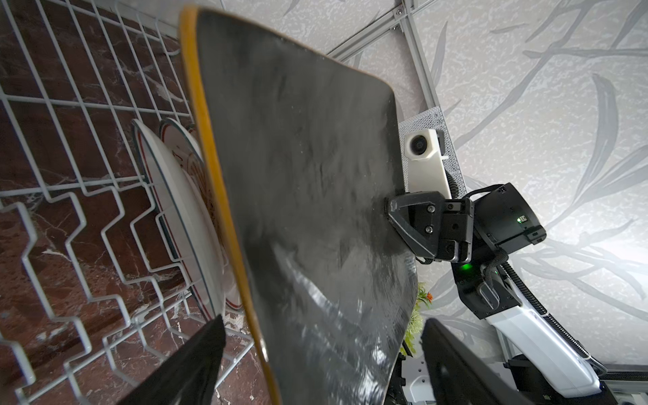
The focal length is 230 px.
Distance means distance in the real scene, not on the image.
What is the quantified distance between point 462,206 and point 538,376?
0.356 meters

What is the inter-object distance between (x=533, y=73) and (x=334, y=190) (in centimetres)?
72.1

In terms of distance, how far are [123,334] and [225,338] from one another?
0.230 meters

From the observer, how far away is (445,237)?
0.244 m

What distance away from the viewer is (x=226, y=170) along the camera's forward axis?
6.5 centimetres

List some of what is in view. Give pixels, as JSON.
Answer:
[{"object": "square plate", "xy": [308, 210]}]

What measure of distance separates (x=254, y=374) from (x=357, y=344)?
0.311 meters

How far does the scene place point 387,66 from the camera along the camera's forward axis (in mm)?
674

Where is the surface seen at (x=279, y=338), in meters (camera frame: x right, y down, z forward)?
(-0.016, 0.047, 0.084)

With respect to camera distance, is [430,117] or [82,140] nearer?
[82,140]

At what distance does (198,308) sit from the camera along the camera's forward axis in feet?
1.013

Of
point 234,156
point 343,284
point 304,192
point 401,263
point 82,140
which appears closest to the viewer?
point 234,156

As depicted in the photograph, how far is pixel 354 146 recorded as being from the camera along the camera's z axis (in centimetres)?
14.5

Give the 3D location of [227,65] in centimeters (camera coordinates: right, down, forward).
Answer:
(-2.7, -3.6, 6.4)

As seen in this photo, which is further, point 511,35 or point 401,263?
point 511,35

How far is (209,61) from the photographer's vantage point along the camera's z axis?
60mm

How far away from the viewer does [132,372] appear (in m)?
0.240

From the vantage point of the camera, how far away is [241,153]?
6.9cm
